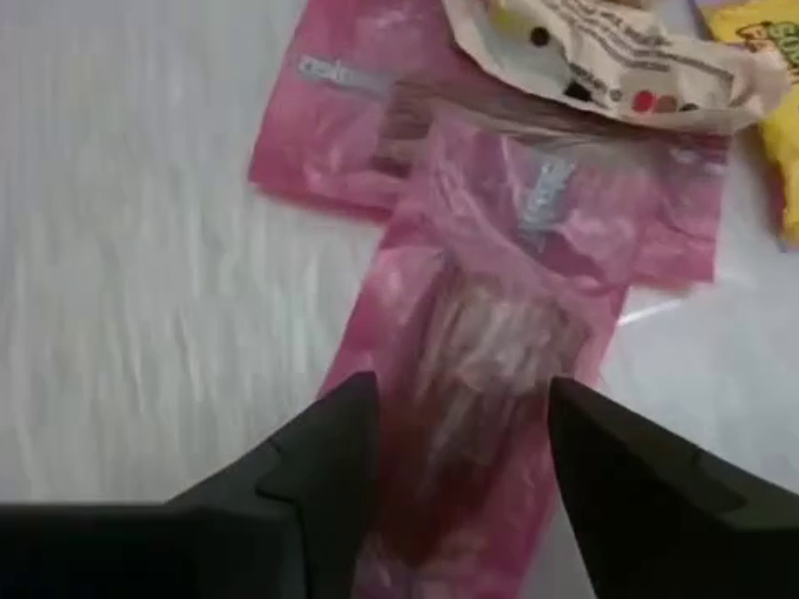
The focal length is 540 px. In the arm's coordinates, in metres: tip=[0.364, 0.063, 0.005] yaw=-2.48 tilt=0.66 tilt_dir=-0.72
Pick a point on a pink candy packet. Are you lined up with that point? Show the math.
Pink candy packet: pixel (490, 340)
Where the gripper would land if lowered straight down: (468, 394)
Offset right in the image ≈ 0.005 m
Offset up in the image ≈ 0.011 m
Image right, in the arm's axes = (cos(yaw), sin(yaw)) = (cos(-2.48), sin(-2.48)) = (-0.789, -0.614)
Image up, in the arm's axes = (-sin(yaw), cos(yaw)) = (0.614, -0.789)
Move = offset right · image right + offset up · image up = 0.005 · (-0.789, -0.614) + 0.011 · (0.614, -0.789) = (0.003, -0.012) m
Target = tip + move = (0.364, 0.063) + (0.003, -0.012) = (0.367, 0.051) m
Distance to move = √(0.003² + (-0.012)²) = 0.012 m
Lined up (within 0.02 m)? 0.012 < 0.02, so yes
